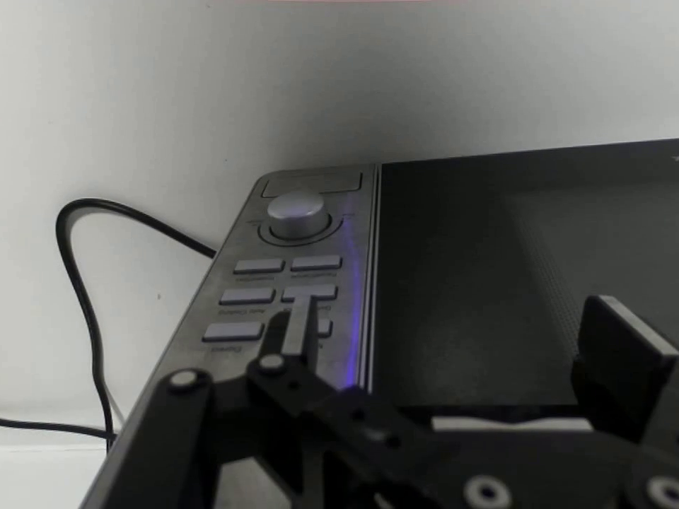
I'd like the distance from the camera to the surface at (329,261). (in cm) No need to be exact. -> 22 cm
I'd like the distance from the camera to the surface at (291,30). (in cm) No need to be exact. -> 28 cm
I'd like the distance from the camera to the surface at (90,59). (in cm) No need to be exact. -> 30 cm
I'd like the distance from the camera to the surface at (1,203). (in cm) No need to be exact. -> 37 cm
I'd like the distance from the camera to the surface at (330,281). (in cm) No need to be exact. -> 21 cm
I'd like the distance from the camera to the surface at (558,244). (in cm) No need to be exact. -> 23 cm
